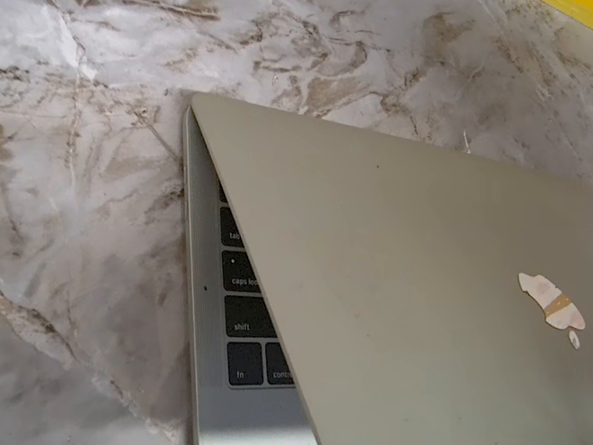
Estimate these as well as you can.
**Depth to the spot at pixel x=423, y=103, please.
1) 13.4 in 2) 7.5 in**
1)

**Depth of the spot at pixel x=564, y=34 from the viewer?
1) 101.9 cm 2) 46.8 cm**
2)

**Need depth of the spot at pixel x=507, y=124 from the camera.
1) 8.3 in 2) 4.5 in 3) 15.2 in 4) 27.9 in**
3)

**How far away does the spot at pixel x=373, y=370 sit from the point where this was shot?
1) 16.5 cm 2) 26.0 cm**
1)

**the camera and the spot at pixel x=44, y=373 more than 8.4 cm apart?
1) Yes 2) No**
1)

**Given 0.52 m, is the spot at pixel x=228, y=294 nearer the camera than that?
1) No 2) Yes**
2)

